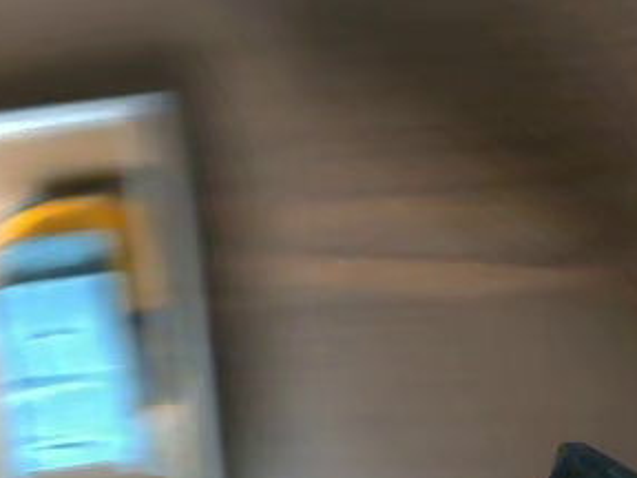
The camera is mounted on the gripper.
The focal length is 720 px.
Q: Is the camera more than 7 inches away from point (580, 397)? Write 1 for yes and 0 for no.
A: 1
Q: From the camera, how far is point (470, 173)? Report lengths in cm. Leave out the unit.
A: 32.3
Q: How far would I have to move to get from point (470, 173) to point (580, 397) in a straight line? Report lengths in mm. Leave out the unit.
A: 102
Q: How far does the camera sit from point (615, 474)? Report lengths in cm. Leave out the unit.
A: 9.7
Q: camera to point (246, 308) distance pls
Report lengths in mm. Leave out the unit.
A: 306
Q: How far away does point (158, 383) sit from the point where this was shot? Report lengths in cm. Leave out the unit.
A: 24.9
